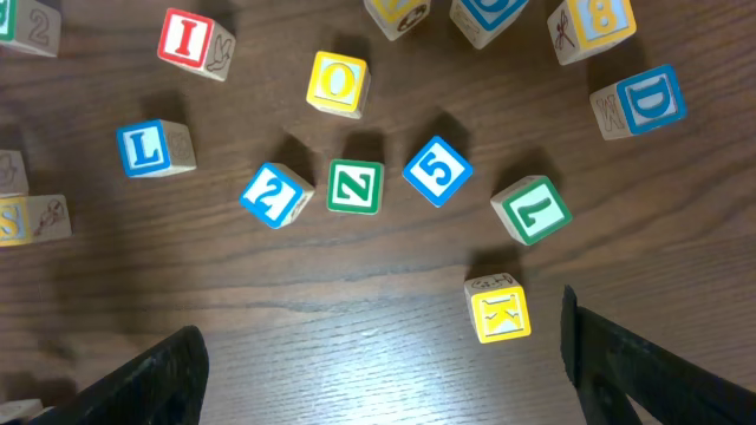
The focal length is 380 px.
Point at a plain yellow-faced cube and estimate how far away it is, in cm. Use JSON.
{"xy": [592, 24], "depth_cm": 20.5}
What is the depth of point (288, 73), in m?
0.249
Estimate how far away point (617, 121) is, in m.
0.216
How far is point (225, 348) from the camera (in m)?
0.270
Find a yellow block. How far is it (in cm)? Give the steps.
Position in the image: (500, 306)
Edge pixels: (474, 319), (527, 310)
Apparent span = sqrt((527 - 474)^2 + (319 - 310)^2) = 54 px
Real span: about 3.1 cm
Distance = focal length * real span / apparent span = 380 * 3.1 / 54 = 21.8 cm
